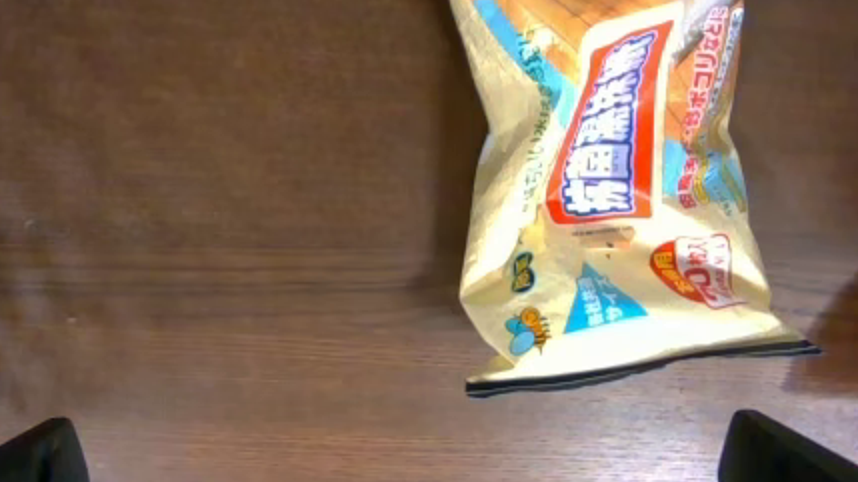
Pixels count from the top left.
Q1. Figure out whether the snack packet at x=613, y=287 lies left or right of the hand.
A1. right

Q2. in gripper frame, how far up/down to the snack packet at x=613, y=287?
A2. 2.4 inches down

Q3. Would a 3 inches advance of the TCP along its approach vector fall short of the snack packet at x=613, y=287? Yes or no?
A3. yes

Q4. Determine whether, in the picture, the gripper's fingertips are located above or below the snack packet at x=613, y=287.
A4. below

